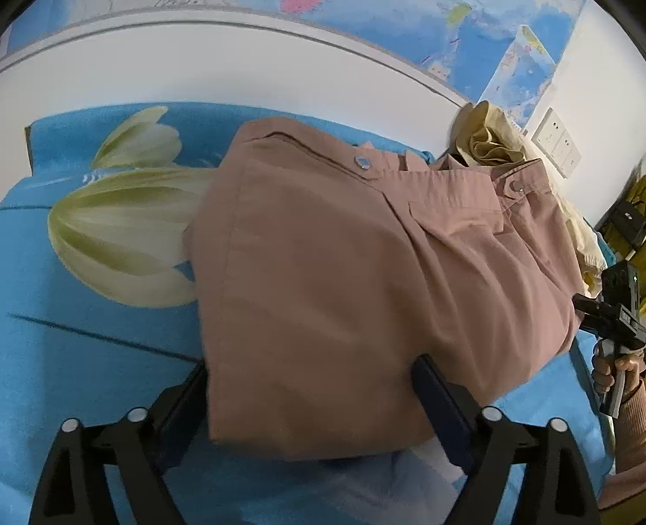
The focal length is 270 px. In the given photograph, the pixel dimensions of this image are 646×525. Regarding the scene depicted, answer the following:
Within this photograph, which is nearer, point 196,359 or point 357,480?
point 357,480

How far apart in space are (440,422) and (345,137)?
0.30m

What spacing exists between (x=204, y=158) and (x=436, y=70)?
0.30 meters

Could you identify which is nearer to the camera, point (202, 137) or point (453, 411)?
point (453, 411)

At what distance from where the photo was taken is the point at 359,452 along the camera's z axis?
0.311 ft

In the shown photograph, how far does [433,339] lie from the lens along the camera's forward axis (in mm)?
116

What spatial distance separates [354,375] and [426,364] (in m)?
0.03

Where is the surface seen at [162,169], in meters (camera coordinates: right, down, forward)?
(-0.140, -0.086, 0.198)

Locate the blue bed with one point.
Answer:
(73, 358)

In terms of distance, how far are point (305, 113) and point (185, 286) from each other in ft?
0.78

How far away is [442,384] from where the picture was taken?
0.09m

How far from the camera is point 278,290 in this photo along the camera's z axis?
0.11m

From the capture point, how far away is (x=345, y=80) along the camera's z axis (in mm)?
254

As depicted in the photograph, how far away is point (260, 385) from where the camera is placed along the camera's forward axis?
0.09 m

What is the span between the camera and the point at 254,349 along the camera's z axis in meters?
0.10

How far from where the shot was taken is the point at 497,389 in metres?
0.12

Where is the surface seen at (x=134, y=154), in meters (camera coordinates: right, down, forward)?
(-0.198, -0.121, 0.218)

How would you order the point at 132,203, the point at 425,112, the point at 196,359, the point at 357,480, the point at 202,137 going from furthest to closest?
the point at 425,112, the point at 202,137, the point at 132,203, the point at 196,359, the point at 357,480
